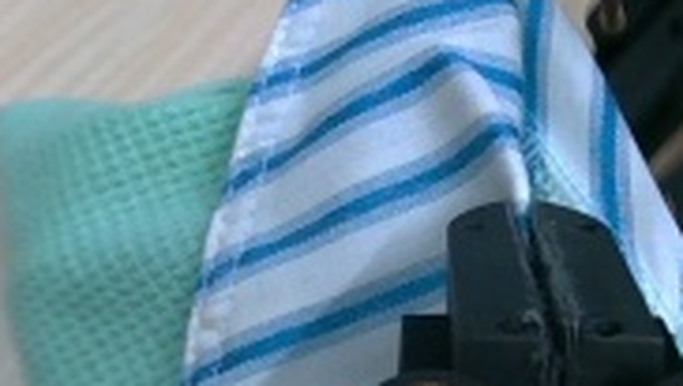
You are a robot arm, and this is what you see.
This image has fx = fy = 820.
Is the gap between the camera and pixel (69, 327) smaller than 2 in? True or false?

False

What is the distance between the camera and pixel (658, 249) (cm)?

Its depth is about 10.8 cm.

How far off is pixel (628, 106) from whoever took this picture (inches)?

5.8 in.

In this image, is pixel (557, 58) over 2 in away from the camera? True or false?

True

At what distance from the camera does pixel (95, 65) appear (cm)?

20.4 cm, roughly.

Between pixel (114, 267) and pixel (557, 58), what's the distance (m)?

approx 0.088 m

